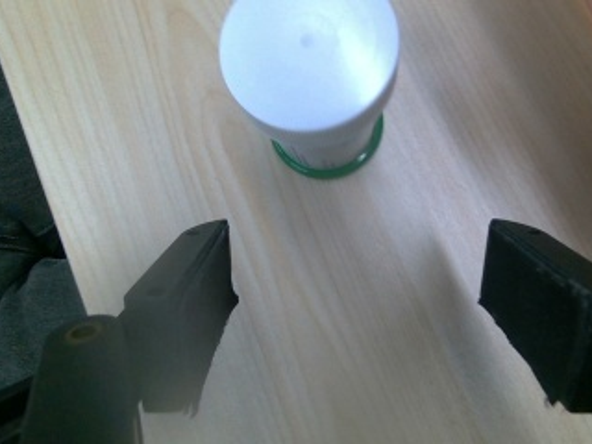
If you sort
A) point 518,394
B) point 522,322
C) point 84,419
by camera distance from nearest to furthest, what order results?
1. point 84,419
2. point 522,322
3. point 518,394

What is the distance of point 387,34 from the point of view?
0.277 feet

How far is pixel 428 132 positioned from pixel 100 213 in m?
0.121

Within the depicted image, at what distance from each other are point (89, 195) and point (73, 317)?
0.125 metres

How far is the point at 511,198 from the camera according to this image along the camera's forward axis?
129 millimetres

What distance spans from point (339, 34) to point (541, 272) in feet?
0.209

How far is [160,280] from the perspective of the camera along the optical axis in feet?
0.245

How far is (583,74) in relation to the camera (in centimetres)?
12.8

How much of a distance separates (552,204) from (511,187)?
14 millimetres

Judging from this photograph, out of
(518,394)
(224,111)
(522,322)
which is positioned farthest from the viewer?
(224,111)

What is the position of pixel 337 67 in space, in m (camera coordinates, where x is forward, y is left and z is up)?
(0.085, -0.009, 0.033)

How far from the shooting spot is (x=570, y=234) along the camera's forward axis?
125 mm

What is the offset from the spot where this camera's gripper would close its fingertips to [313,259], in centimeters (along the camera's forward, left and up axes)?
(2.6, 1.0, -0.4)

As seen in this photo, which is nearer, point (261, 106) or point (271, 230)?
point (261, 106)

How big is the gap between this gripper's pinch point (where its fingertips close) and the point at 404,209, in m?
0.033

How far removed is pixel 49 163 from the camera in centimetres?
15.6

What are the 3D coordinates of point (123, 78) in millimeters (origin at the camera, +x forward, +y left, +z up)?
(155, 65, 54)

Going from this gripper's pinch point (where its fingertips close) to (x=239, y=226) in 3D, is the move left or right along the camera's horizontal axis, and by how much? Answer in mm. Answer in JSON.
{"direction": "left", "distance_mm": 35}

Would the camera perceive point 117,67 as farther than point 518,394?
Yes

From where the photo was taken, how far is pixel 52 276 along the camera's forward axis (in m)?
0.267

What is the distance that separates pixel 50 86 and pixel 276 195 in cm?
9.9

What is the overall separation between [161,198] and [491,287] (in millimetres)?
112

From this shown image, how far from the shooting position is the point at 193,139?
0.486 feet

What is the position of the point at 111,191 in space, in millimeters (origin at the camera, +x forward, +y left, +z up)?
(151, 67, 11)

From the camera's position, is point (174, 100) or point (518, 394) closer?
point (518, 394)

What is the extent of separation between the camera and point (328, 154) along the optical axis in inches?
4.47

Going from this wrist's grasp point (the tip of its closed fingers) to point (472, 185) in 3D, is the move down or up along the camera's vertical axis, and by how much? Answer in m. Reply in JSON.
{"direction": "up", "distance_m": 0.021}
